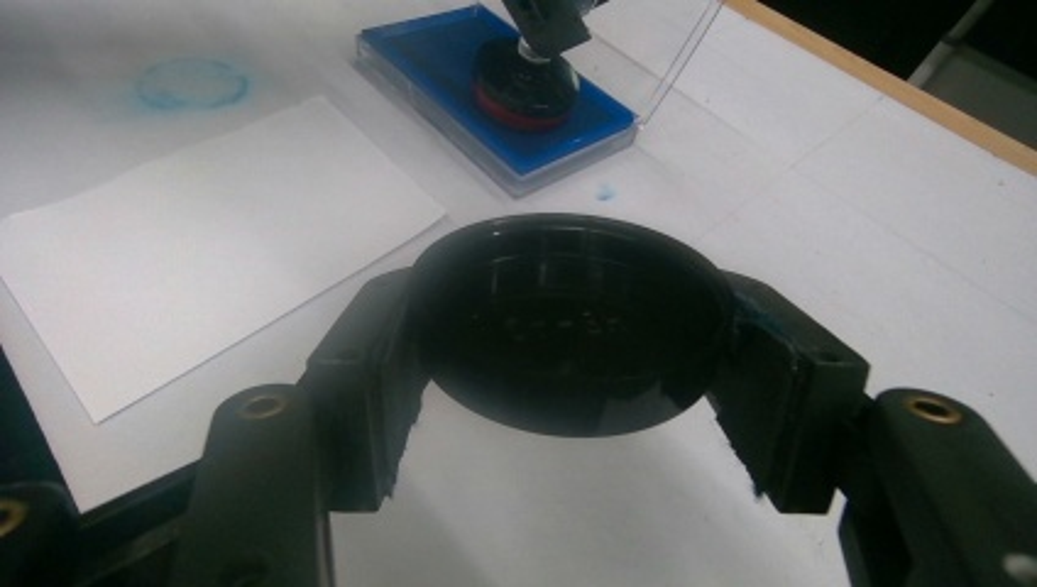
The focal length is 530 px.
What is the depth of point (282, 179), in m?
0.23
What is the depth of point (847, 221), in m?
0.28
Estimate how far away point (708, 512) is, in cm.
17.1
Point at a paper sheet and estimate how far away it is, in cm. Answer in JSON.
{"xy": [209, 231], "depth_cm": 20.7}
